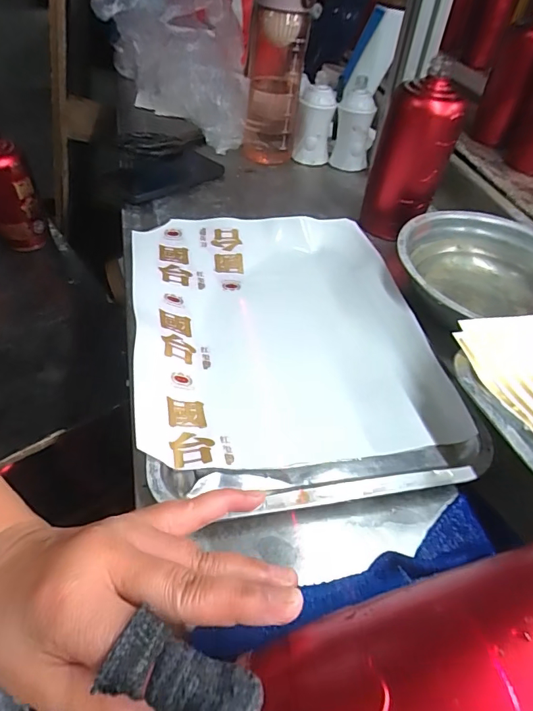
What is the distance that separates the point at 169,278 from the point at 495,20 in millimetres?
1060

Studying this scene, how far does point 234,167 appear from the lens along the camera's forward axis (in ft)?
2.163

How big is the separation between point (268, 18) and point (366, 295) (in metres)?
0.409

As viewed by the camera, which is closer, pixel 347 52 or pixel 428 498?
pixel 428 498

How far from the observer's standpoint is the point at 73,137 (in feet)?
3.493

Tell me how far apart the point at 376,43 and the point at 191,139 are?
379 mm

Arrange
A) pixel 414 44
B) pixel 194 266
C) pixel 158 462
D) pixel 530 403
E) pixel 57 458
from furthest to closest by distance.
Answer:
pixel 414 44, pixel 57 458, pixel 194 266, pixel 530 403, pixel 158 462

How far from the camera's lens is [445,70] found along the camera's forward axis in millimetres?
453

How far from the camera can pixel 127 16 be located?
0.748 m

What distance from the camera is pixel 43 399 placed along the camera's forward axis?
0.548 m

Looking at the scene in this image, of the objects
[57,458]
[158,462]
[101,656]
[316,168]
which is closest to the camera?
[101,656]

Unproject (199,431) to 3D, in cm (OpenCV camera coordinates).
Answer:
(-5.1, 5.8, 33.5)

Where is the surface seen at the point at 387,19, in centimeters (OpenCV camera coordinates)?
(20.2, -56.2, 73.8)

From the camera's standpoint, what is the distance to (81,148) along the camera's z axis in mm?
1078

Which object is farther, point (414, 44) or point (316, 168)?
point (316, 168)

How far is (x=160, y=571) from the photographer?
19.0 centimetres

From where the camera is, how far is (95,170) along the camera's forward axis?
1118 millimetres

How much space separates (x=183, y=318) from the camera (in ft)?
1.373

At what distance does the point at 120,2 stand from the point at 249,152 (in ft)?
1.108

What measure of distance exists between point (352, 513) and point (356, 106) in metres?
0.572

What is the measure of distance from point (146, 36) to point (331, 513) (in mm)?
827

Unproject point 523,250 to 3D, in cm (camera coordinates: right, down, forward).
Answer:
(29.3, -12.0, 50.3)

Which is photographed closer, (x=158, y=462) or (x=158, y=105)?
(x=158, y=462)
